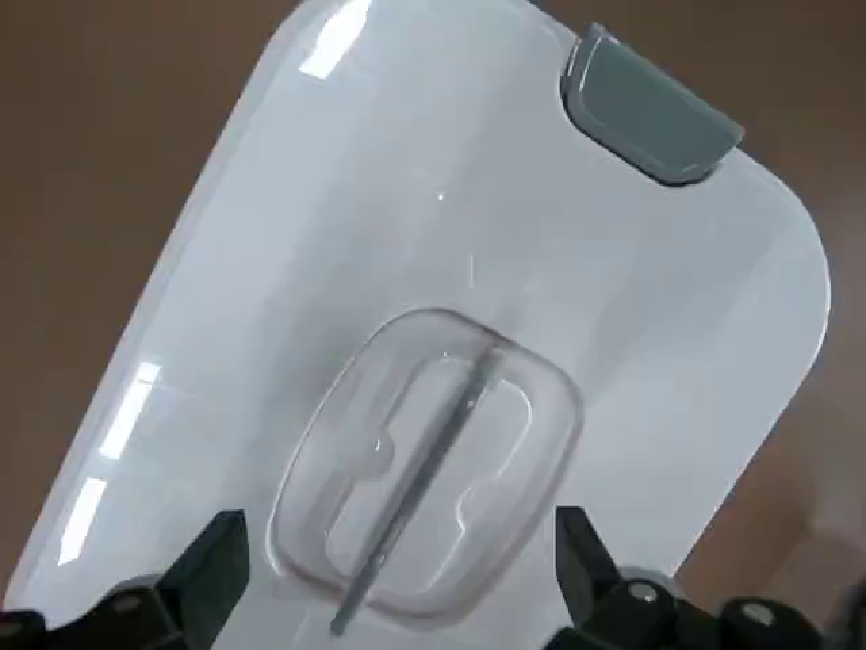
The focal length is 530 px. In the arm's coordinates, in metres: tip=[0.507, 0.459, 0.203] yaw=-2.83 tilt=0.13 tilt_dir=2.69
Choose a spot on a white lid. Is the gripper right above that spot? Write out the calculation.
White lid: at (636, 312)
Spot straight below the gripper: (401, 454)
Gap right in the image ≈ 0.087 m
Gap up in the image ≈ 0.051 m
Image right, in the arm's axes = (cos(yaw), sin(yaw)) = (cos(-2.83), sin(-2.83)) = (-0.952, -0.307)
Image up, in the arm's axes = (-sin(yaw), cos(yaw)) = (0.307, -0.952)
Move = gap right × image right + gap up × image up = 0.087 × (-0.952, -0.307) + 0.051 × (0.307, -0.952) = (-0.067, -0.075) m
Goal = tip + move = (0.507, 0.459) + (-0.067, -0.075) = (0.440, 0.384) m
Distance to move = √((-0.067)² + (-0.075)²) = 0.101 m
Lined up (within 0.02 m)? 0.101 ≥ 0.02, so no
